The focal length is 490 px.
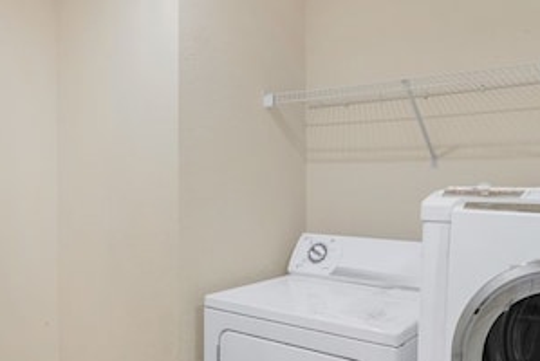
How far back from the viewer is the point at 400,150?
7.00 ft

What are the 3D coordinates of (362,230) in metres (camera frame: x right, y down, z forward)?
(0.43, 0.23, 2.23)

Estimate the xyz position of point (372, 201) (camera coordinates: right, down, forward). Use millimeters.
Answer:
(477, 94, 2205)

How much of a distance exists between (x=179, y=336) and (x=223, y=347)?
17cm

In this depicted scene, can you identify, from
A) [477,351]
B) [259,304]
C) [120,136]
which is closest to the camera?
[477,351]

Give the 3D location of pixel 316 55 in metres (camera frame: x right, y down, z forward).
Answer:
(0.24, -0.62, 2.40)

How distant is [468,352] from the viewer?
1.15m

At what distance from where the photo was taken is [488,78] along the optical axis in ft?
6.17

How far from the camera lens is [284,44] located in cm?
230

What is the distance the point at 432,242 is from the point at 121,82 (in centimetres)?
138

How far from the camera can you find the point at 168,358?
1.83 metres

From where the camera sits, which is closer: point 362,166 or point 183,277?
point 183,277

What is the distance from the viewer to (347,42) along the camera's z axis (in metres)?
2.30

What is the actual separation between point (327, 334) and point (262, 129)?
1.00 metres

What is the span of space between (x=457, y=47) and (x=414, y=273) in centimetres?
94

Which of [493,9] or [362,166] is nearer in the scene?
[493,9]

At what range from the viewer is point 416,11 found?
2.09 meters

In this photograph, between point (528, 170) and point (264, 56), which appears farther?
point (264, 56)

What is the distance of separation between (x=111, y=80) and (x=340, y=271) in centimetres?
122

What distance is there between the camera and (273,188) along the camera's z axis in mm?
2210

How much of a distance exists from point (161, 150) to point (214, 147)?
0.65ft

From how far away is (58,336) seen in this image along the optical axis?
231 cm

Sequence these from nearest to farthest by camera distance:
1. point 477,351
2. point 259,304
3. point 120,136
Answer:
point 477,351 < point 259,304 < point 120,136
